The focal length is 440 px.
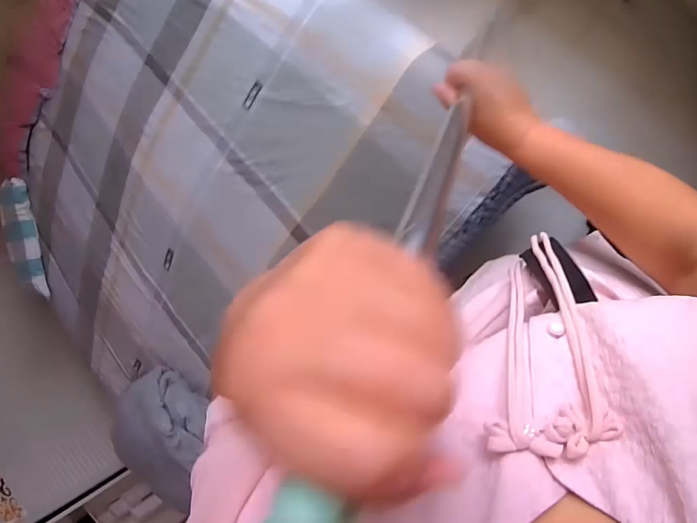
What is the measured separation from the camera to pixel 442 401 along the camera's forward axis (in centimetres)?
10.7

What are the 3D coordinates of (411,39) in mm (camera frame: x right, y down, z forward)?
(111, -420, 748)

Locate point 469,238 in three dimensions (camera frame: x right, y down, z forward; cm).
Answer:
(22.4, -4.0, 79.1)

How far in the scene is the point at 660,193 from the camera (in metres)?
0.288

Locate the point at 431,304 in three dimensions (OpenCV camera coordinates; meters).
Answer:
(0.025, 0.013, 0.131)

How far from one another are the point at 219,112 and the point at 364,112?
418mm

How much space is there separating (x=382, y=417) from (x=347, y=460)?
0.014 metres

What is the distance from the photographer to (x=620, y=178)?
317 millimetres

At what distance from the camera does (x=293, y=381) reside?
0.357ft

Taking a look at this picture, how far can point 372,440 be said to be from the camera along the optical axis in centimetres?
9.6

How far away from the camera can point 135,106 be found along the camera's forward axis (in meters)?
1.194

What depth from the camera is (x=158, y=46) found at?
1.100m

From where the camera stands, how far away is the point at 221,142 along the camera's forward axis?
3.401 feet

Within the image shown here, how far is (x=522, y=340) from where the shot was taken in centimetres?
24.2

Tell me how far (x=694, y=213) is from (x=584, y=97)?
1.089 meters
